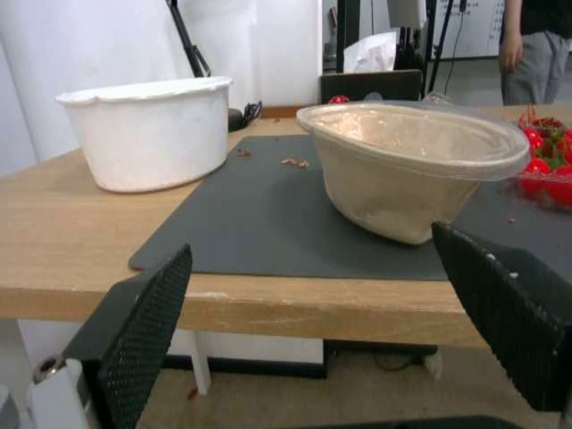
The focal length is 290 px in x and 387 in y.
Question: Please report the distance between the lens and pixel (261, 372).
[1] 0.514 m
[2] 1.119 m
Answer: [2]

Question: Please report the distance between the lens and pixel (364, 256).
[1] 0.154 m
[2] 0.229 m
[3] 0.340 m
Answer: [2]

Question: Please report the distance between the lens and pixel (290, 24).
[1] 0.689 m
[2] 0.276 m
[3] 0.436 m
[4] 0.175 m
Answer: [1]

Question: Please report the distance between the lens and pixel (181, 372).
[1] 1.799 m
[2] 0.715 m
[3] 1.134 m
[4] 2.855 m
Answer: [3]

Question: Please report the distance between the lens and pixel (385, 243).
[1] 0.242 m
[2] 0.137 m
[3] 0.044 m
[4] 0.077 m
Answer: [1]

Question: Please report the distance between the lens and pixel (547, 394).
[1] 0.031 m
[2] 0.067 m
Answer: [2]

